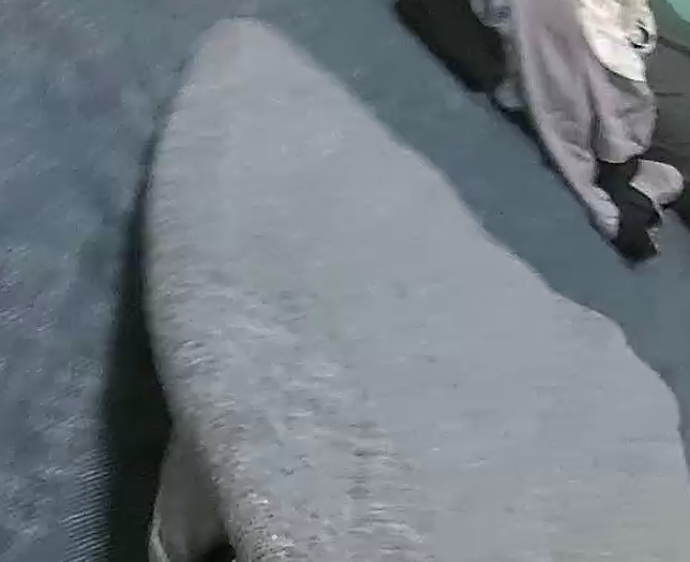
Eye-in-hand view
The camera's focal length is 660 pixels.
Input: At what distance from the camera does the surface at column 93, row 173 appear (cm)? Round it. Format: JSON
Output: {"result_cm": 21}
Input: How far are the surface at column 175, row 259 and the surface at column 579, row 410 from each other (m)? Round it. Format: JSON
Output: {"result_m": 0.25}
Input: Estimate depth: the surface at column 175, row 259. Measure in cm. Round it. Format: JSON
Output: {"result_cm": 18}
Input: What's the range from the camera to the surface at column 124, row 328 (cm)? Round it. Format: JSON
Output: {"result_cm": 19}
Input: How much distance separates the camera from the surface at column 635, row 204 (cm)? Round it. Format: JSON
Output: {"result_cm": 72}
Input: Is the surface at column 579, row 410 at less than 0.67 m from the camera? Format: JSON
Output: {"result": true}
